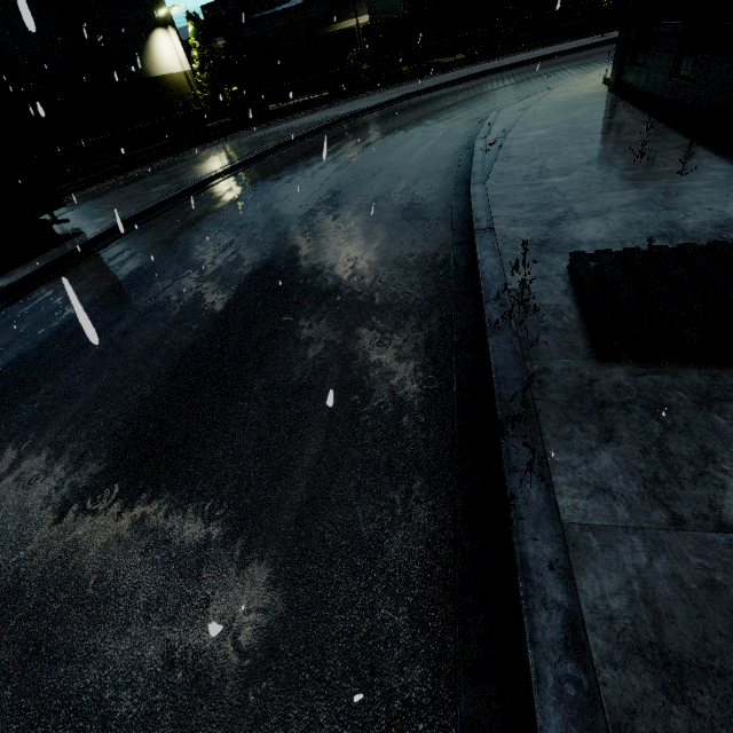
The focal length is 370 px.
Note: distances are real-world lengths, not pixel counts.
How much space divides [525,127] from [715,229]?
825 centimetres

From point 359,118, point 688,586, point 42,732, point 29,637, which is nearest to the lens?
point 688,586

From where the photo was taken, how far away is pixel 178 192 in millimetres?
14109

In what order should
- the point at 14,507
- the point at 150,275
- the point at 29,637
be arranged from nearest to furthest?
1. the point at 29,637
2. the point at 14,507
3. the point at 150,275

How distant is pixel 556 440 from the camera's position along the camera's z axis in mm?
3041

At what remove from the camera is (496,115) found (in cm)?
1326

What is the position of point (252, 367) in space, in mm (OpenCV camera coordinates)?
(-1587, 8, 5105)

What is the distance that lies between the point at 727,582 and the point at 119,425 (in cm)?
589

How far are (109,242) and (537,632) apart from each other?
46.2 ft

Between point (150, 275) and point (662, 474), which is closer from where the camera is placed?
point (662, 474)

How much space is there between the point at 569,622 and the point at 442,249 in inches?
230

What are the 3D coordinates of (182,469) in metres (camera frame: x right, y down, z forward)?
(-1.98, 1.11, 3.95)

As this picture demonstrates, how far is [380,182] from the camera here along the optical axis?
10727 mm

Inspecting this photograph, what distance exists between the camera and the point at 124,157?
27641 mm

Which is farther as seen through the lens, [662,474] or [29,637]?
[29,637]

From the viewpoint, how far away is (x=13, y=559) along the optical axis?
11.5 ft

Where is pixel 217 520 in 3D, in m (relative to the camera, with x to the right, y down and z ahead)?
(-1.39, 1.43, 3.40)

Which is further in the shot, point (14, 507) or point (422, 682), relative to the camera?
point (14, 507)

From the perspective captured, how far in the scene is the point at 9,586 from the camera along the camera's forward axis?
3303 mm

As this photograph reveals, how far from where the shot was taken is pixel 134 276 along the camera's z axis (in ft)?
28.9

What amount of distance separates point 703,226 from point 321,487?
6162mm

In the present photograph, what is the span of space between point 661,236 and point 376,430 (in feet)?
15.9

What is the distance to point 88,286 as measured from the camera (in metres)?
8.90
